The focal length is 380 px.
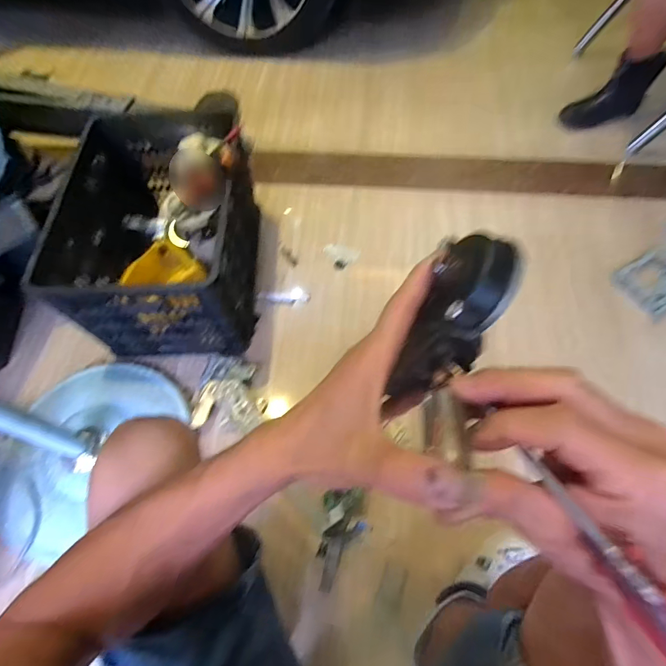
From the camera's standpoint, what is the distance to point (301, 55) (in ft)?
4.54

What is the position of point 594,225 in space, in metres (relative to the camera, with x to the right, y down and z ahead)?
(0.675, -0.276, 1.015)

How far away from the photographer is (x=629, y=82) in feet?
3.59

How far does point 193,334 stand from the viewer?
2.667 feet

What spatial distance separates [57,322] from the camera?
0.90 m

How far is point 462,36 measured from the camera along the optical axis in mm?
1389

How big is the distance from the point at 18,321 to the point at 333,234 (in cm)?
80.6

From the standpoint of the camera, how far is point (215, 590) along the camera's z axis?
1.104 feet

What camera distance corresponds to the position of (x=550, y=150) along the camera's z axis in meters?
1.16

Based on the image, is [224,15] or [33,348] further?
[224,15]

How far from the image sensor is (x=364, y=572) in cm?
66.8

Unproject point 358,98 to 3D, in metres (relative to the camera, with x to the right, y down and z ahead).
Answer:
(0.081, -0.778, 1.299)

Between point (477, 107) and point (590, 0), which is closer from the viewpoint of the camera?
point (477, 107)

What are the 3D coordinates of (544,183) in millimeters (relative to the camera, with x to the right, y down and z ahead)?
(601, -426, 1120)

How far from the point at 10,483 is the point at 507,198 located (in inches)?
51.12

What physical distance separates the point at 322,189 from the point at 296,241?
0.23 meters

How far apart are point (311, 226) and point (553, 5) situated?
1441mm

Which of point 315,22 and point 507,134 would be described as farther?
point 315,22

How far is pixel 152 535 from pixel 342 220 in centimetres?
94.3

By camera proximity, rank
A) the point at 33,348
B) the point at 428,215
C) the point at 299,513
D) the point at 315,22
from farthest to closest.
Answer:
the point at 315,22 → the point at 428,215 → the point at 33,348 → the point at 299,513

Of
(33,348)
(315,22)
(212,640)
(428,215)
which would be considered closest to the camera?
(212,640)

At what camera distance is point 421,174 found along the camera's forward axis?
1143 mm

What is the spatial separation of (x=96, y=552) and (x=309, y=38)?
5.229 feet
